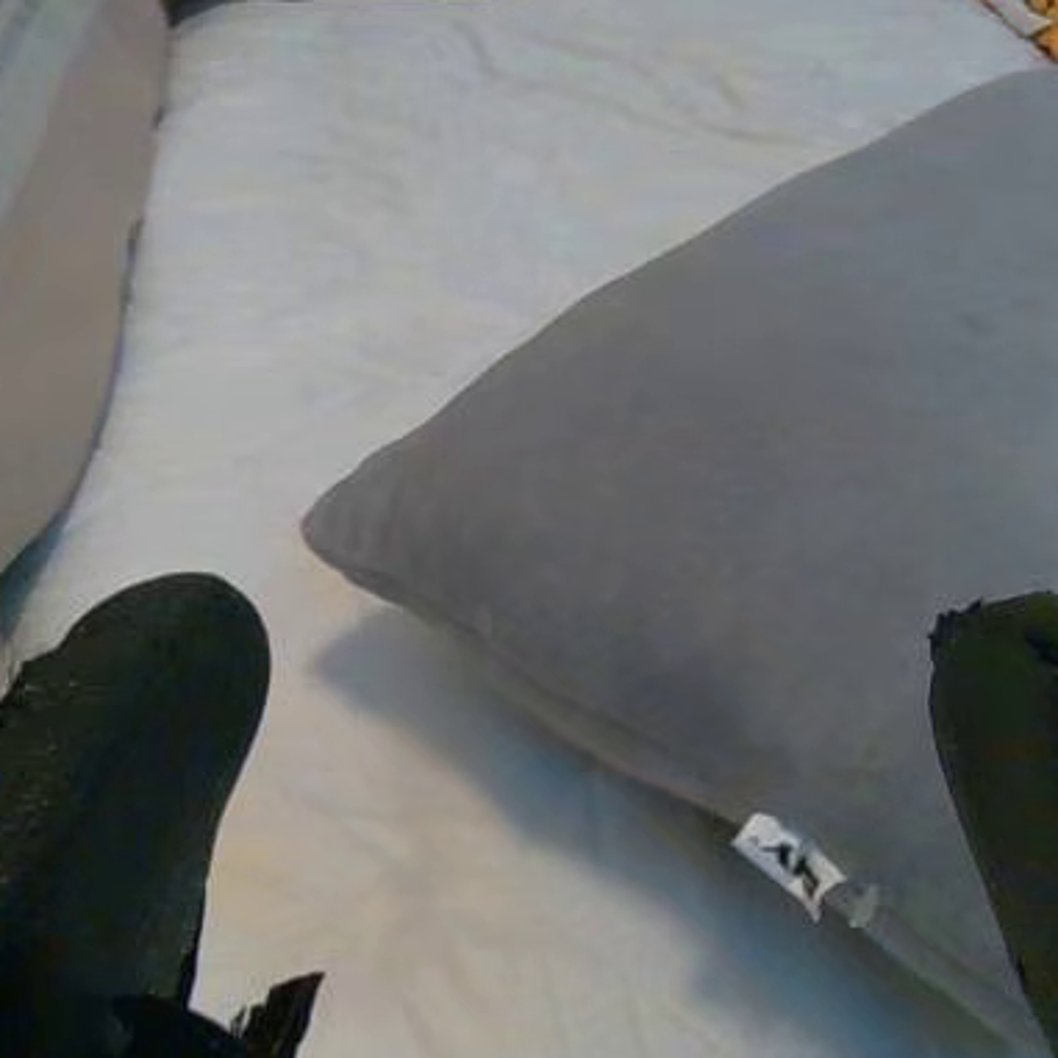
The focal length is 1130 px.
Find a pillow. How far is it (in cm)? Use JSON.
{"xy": [1051, 340], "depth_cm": 27.7}
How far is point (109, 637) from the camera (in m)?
0.09
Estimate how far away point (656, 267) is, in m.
0.32
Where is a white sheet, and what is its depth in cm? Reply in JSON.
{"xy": [581, 1014], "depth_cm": 28.8}
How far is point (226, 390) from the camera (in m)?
0.49
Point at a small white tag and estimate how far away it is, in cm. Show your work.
Position in the image: (765, 842)
Edges: (747, 821), (827, 894)
Apparent size = sqrt((827 - 747)^2 + (894 - 821)^2) = 108 px
Physical size: about 2.2 cm
Distance from the camera = focal length * physical size / apparent size = 1130 * 2.2 / 108 = 23.0 cm
